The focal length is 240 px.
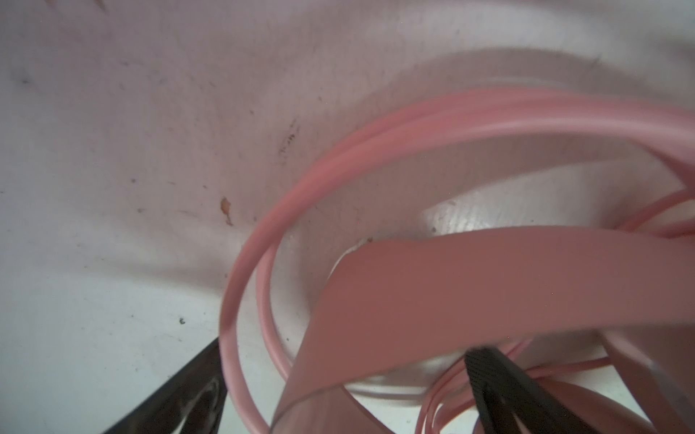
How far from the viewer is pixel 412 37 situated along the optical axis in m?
0.07

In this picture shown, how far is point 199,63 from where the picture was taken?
70mm

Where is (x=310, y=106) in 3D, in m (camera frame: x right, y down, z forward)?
(-0.012, -0.031, 0.075)

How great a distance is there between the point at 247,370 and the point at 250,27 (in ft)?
0.49

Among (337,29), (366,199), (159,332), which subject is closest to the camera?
(337,29)

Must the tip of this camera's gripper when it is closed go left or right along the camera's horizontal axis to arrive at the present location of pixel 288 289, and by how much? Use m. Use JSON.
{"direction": "left", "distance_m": 0.026}

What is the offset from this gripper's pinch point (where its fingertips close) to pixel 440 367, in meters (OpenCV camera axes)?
(0.053, 0.032, 0.045)

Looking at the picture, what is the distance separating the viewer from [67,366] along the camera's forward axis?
129 mm

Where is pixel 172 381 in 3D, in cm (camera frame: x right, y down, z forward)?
(-5.4, 4.8, 7.4)

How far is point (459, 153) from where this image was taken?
84mm

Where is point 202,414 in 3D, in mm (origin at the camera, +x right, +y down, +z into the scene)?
(-50, 64, 83)

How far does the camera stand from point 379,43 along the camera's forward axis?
0.07 m

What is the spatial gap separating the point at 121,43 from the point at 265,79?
3.9 centimetres

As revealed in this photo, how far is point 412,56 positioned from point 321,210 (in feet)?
0.18

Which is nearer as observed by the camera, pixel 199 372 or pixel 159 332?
pixel 199 372

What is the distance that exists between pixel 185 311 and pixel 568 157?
16.8 centimetres

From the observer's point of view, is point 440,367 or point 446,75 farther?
point 440,367

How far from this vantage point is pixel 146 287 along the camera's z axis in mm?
107

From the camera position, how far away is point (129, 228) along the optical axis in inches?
3.67

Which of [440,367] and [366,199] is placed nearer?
[366,199]

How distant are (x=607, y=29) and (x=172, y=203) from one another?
146 mm

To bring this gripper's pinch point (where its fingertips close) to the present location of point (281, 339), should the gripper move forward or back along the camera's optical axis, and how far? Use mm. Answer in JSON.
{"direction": "forward", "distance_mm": 30}

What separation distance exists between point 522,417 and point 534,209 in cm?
6.6

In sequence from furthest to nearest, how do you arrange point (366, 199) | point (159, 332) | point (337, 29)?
point (159, 332), point (366, 199), point (337, 29)

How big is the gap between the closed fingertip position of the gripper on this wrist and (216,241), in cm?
6.6

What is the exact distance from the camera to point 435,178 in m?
0.09

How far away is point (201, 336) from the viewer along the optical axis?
12.2 cm
